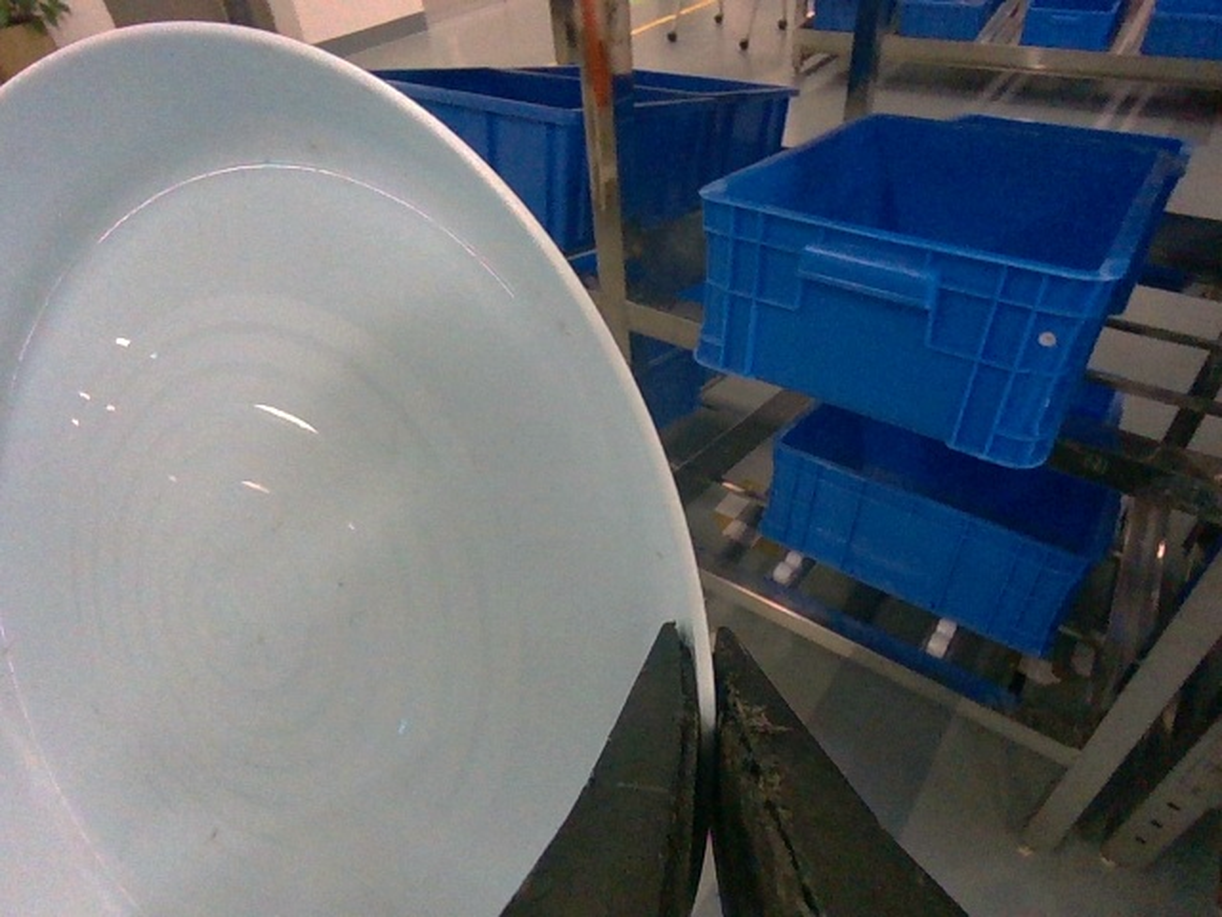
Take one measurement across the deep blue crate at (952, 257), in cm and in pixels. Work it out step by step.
Actual span ≈ 32.5 cm
Opposite edges: (723, 181), (1112, 311)
Span in the image = √((1112 - 723)² + (311 - 181)²) = 410 px
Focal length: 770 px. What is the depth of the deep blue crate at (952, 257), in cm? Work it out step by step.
Depth = focal length × actual span / span in the image = 770 × 32.5 / 410 = 61.0 cm
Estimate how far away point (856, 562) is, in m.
1.074
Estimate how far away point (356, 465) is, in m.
0.123
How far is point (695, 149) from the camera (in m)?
1.149
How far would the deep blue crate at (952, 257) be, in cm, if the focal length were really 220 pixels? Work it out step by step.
Depth = focal length × actual span / span in the image = 220 × 32.5 / 410 = 17.4 cm
